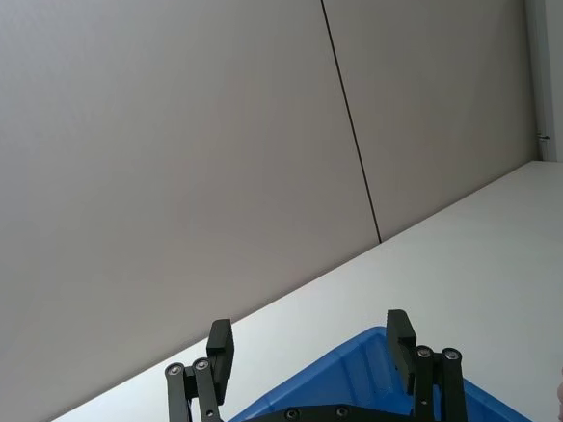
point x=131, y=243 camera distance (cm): 47.7
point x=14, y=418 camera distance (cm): 44.9
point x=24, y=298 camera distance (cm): 43.5
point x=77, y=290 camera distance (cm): 45.8
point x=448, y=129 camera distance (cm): 68.9
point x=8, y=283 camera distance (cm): 42.5
